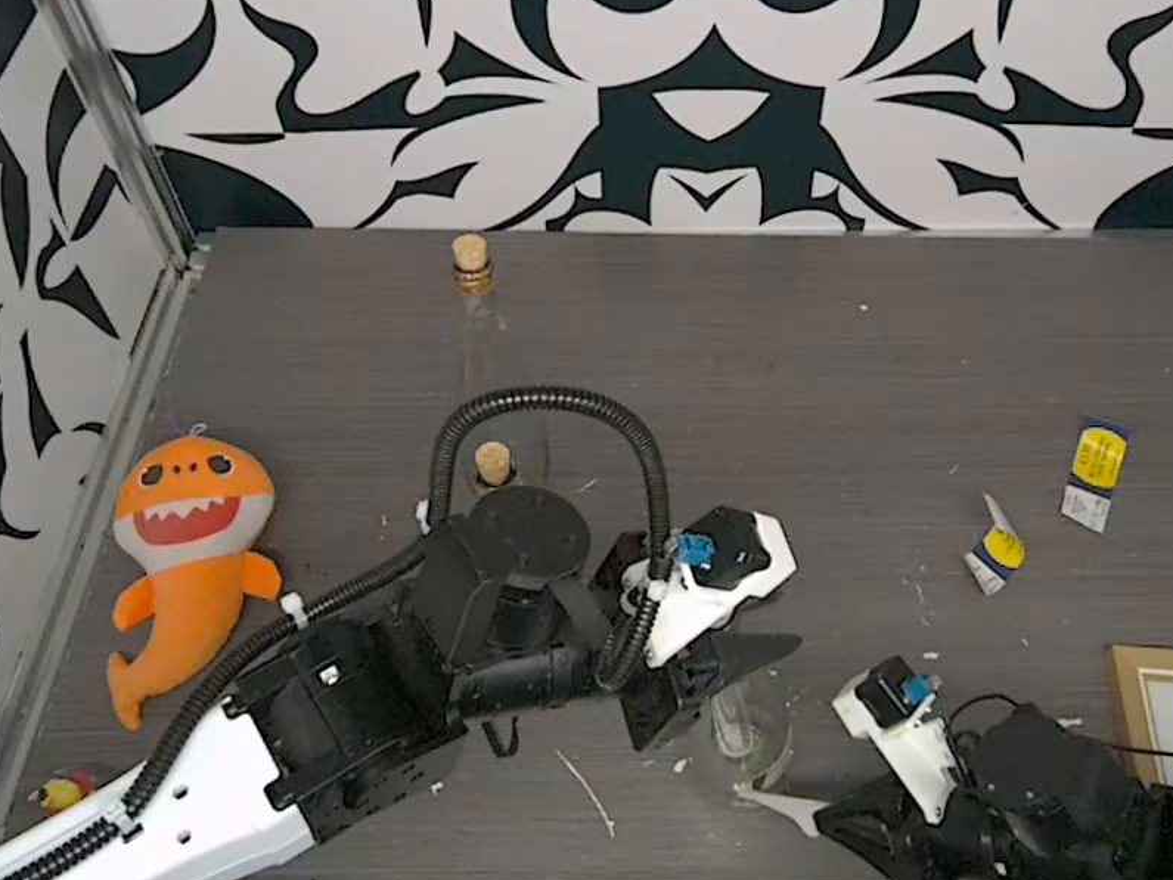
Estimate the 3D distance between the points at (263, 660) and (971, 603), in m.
0.644
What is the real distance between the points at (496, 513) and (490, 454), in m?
0.227
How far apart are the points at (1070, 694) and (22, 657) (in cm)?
89.4
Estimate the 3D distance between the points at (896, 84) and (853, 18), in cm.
9.3
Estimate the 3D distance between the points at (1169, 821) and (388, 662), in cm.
43.2
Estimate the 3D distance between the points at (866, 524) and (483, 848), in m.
0.423
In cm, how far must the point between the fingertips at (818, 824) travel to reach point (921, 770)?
10.9
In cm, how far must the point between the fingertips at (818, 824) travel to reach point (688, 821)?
13.0
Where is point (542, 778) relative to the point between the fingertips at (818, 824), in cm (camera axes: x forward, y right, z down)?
11.0, -19.9, 1.0
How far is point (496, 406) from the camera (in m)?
0.449
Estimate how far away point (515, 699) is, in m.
0.541
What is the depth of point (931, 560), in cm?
98.2
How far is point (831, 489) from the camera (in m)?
1.025
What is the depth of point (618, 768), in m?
0.870
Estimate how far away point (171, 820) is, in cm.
45.3
